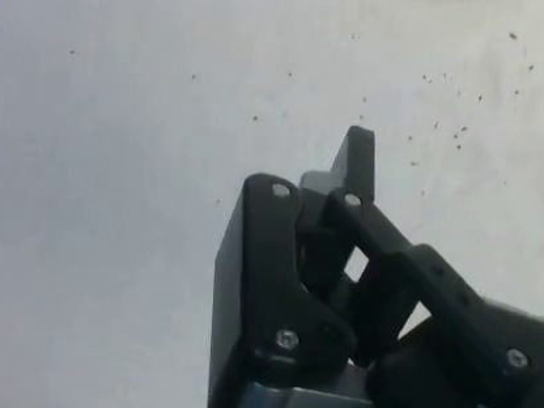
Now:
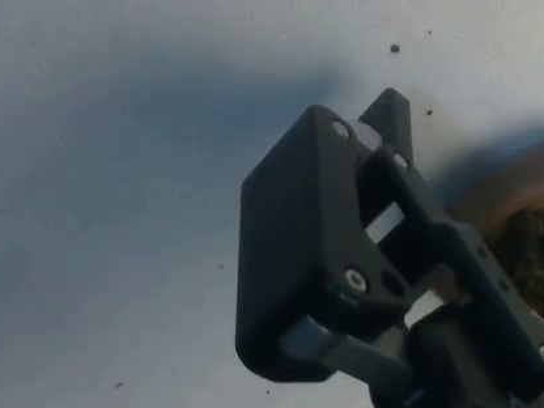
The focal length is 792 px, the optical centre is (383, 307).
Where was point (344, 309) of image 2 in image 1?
moved
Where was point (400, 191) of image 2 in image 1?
moved
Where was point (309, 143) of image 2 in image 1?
moved
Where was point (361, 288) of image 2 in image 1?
moved
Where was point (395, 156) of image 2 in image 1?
moved
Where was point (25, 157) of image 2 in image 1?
out of view
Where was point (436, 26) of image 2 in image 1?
out of view
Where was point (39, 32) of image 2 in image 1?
out of view
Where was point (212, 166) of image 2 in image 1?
out of view
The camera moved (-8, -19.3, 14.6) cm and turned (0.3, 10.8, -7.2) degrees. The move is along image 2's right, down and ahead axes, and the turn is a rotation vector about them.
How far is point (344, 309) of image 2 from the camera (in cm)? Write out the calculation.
Match in image 1: it moved, so can't triangulate
Estimated depth ≈ 14.4 cm
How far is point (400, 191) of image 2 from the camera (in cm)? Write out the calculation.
Match in image 1: it moved, so can't triangulate
Estimated depth ≈ 18.7 cm
